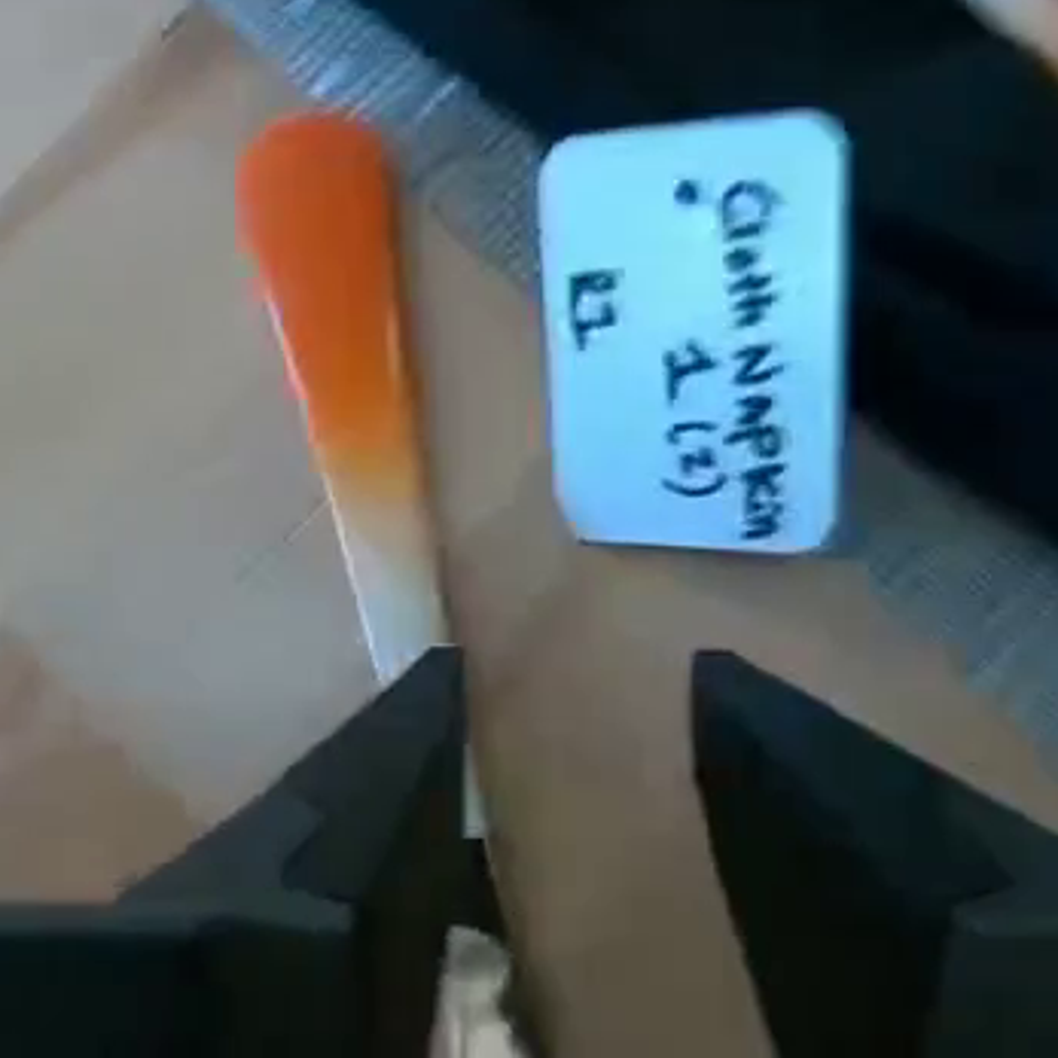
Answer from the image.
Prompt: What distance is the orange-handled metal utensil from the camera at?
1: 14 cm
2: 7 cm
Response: 1

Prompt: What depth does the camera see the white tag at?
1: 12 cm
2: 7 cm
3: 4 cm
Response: 1

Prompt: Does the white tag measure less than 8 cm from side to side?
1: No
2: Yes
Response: 2

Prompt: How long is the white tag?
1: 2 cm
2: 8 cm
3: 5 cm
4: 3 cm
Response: 3

